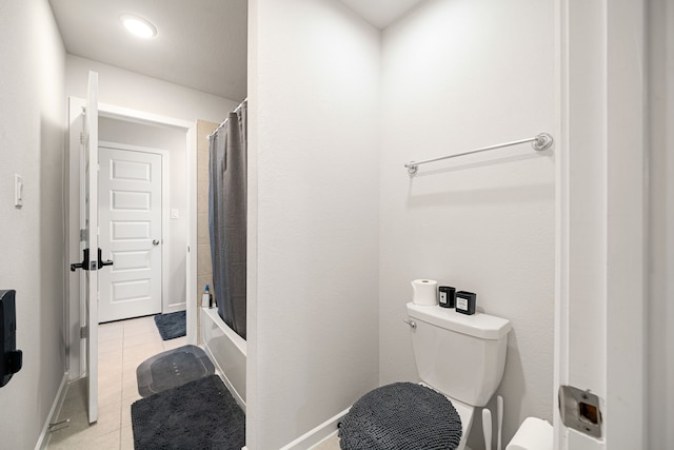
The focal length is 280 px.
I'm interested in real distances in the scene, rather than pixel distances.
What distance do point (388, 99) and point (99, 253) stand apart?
1914 mm

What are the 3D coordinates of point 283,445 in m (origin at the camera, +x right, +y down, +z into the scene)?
(-0.25, 1.02, 1.31)

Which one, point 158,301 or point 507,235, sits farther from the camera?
point 158,301

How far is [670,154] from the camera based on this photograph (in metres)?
0.32

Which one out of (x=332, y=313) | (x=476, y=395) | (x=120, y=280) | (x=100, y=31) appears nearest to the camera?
(x=476, y=395)

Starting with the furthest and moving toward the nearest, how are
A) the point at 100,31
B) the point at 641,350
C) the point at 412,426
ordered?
the point at 100,31 > the point at 412,426 > the point at 641,350

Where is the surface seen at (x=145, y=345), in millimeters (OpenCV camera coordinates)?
(-1804, 1133, 2670)

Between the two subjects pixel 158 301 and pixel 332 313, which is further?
pixel 158 301

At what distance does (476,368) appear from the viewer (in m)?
1.13

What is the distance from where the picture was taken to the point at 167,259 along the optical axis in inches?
143

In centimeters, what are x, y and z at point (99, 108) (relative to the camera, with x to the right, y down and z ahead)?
(-180, -89, 215)

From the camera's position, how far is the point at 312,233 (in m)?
1.42

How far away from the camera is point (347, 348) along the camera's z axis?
1.56 metres

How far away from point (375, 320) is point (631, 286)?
1.48 meters

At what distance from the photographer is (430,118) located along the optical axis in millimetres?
1483

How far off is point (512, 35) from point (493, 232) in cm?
84

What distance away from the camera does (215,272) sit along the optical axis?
7.54ft

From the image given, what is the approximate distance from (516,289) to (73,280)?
289cm

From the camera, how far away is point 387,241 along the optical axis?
1699 mm

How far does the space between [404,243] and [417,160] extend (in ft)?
1.52

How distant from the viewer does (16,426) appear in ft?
3.52

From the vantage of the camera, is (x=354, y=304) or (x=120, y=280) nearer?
(x=354, y=304)

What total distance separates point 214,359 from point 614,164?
8.49ft
